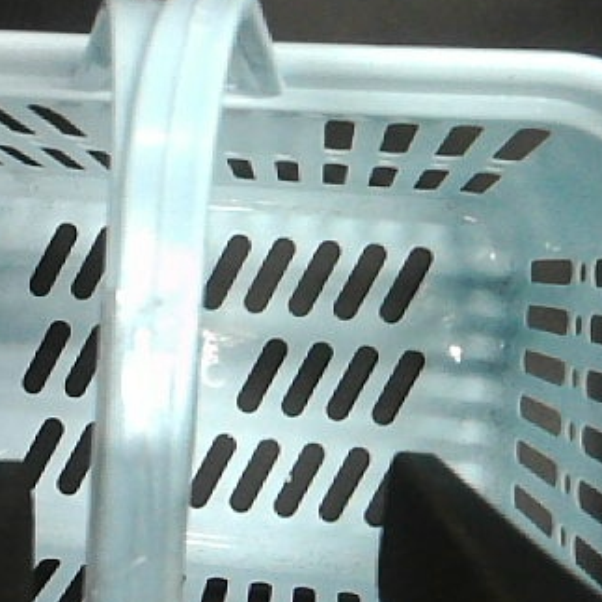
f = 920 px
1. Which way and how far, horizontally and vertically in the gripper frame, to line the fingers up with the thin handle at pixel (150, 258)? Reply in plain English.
Shift 0.008 meters left and 0.033 meters up.
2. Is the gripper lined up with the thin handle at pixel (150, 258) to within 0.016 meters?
no
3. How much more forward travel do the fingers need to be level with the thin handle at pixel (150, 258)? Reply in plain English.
0.012 meters forward.
